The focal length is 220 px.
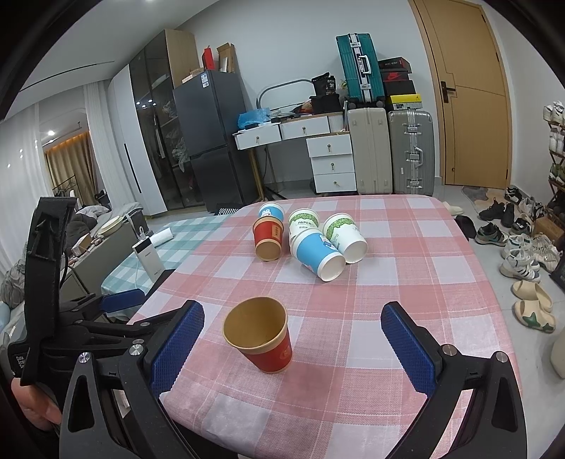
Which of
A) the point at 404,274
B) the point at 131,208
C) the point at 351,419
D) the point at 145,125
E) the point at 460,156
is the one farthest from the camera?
the point at 145,125

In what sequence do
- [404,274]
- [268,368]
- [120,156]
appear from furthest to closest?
[120,156] → [404,274] → [268,368]

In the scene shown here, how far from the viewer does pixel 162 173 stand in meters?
2.264

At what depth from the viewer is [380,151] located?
1438mm

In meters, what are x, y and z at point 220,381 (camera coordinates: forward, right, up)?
(0.237, -0.095, -0.184)

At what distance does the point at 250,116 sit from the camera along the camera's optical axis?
5.804 feet

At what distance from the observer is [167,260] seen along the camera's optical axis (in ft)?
2.463

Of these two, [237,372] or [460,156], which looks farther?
[460,156]

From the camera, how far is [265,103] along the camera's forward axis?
6.090 feet

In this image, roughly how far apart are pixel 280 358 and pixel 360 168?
1620mm

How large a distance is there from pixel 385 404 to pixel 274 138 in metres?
1.780

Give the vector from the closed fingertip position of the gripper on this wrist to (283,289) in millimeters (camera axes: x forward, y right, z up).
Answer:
(249, -15, -44)

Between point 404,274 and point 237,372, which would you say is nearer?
point 237,372

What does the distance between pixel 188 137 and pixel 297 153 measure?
44.67 inches

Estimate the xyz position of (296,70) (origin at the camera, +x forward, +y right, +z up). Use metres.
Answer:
(1.594, 0.045, 1.659)

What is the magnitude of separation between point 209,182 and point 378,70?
6.075 feet

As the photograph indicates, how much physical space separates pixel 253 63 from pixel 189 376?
249.2cm

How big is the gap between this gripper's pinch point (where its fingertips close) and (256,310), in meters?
0.139

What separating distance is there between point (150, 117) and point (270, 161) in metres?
1.628

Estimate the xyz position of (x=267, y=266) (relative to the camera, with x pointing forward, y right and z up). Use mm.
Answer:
(446, -50, -47)

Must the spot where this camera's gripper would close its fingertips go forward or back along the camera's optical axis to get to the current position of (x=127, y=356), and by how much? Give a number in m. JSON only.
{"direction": "back", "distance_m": 0.071}

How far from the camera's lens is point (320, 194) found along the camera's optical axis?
2.003 meters

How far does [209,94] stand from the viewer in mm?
1501

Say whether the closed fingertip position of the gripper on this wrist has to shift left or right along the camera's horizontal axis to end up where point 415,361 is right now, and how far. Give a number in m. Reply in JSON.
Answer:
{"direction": "right", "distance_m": 0.050}

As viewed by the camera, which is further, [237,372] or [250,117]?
[250,117]

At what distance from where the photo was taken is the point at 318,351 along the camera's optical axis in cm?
25.8

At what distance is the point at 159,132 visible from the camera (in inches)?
76.81
